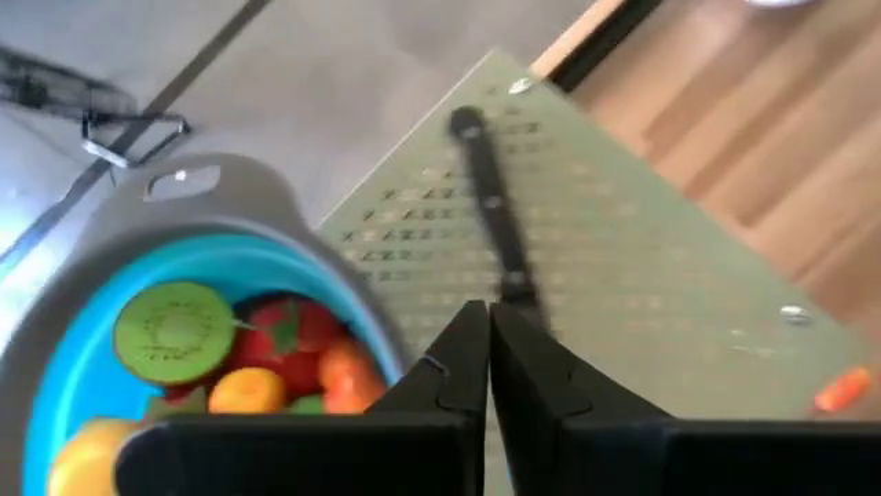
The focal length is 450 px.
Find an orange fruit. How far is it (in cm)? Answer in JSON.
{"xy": [249, 390], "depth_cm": 19.3}
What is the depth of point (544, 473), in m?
0.065
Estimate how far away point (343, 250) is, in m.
0.248
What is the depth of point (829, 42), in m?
0.355
